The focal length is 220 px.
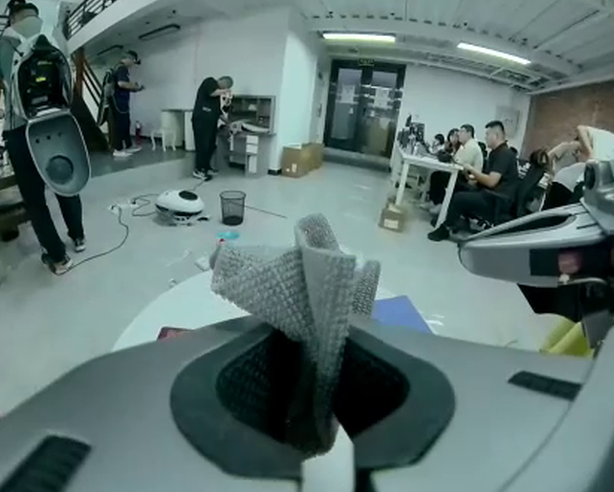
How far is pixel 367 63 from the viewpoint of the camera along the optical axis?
3969 millimetres

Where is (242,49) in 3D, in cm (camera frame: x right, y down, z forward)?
(-107.8, -314.1, 272.0)

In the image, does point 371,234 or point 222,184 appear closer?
point 371,234

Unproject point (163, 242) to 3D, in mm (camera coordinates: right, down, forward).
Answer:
(-1114, 7, 1595)

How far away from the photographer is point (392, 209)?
213.7 cm

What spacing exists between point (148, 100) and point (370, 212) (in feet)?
16.711

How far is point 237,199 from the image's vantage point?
186.7 cm

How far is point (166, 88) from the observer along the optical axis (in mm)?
3371

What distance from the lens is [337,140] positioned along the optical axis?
16.592 feet

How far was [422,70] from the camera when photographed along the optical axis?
11.805ft

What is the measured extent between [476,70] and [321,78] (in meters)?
3.344

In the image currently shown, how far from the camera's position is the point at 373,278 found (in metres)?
0.131

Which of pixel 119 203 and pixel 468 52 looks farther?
pixel 468 52

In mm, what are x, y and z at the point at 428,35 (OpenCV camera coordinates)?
(1973, -3192, 2316)

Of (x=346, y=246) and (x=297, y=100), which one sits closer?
(x=346, y=246)

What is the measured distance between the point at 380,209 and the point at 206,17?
4.557 meters

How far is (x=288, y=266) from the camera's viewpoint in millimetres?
87

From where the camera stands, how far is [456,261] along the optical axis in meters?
1.813

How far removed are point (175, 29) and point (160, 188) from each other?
3227 millimetres

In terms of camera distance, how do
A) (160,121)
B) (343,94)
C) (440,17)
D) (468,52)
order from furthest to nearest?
(343,94), (160,121), (468,52), (440,17)

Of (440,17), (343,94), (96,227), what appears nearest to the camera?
(96,227)

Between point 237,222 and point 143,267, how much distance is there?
34.94 inches

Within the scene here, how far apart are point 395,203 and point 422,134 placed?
4.353ft
